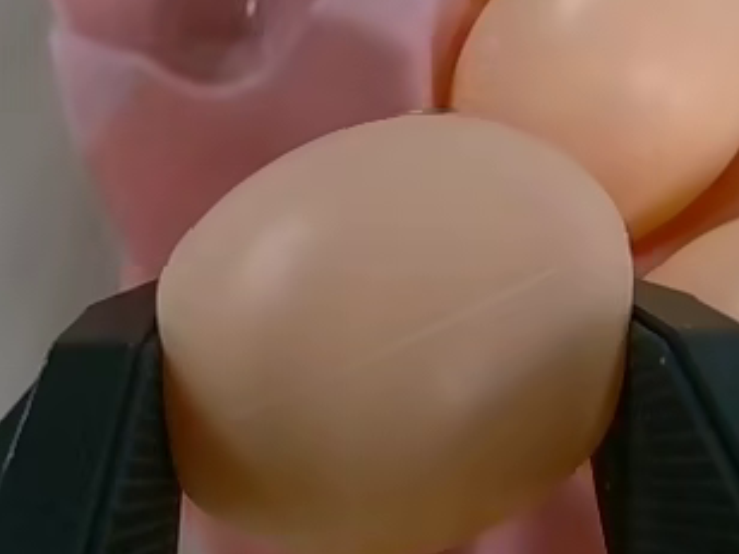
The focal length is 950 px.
Operator: The spot at x=545, y=44 is how far from the spot at x=140, y=380? Give it in inches. Leave out the unit.
Robot: 2.5
Operator: distance camera the spot at x=469, y=253
Give it in inches. Leave out the unit.
Robot: 3.1
Operator: Say whether the spot at x=545, y=44 is located less than 9.4 inches from the camera that shot this.
Robot: yes
Operator: Distance of the spot at x=469, y=253 relative to the spot at x=406, y=253? Give it in inches. Leave out the unit.
Robot: 0.2
Operator: What's the distance to the spot at x=63, y=512 from the camera position? Give it in inches. Leave out the unit.
Robot: 2.5
